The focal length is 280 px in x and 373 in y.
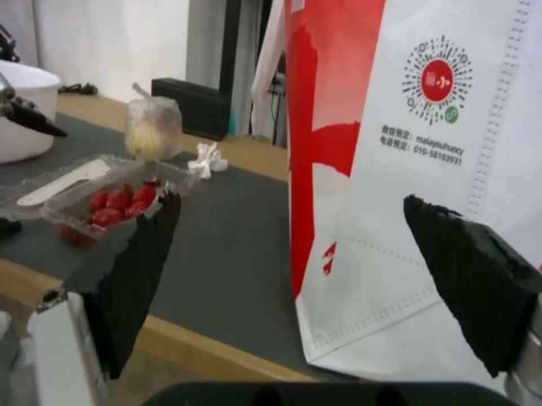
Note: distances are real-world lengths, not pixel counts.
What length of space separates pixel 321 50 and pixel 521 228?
0.17 metres

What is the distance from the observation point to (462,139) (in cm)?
18.5

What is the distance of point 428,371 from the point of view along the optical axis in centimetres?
22.3

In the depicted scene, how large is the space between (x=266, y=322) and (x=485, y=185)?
0.21 m

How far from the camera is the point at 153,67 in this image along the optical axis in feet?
2.85

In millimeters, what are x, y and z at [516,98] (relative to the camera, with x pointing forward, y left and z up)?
(178, -162, 50)

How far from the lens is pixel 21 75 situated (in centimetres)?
50.4

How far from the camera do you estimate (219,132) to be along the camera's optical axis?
745mm

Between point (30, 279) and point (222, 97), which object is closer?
point (30, 279)

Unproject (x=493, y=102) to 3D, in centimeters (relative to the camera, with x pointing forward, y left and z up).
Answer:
(18.0, -14.9, 4.9)

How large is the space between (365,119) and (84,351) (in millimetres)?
187

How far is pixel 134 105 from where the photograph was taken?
509mm

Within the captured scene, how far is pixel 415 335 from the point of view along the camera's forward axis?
217 mm

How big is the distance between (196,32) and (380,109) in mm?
824

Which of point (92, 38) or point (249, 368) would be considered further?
point (92, 38)

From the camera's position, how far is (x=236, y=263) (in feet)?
1.14

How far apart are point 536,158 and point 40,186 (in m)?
0.53

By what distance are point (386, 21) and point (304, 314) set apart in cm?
18.5

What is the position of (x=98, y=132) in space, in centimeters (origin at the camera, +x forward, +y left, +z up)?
(60.7, 38.1, 11.5)

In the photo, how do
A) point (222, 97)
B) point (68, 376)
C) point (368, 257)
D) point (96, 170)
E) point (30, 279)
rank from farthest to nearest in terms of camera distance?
point (222, 97)
point (96, 170)
point (30, 279)
point (368, 257)
point (68, 376)

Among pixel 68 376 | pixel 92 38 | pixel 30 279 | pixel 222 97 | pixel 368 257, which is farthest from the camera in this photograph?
pixel 92 38

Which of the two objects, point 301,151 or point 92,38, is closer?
point 301,151

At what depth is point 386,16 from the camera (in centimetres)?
18.5
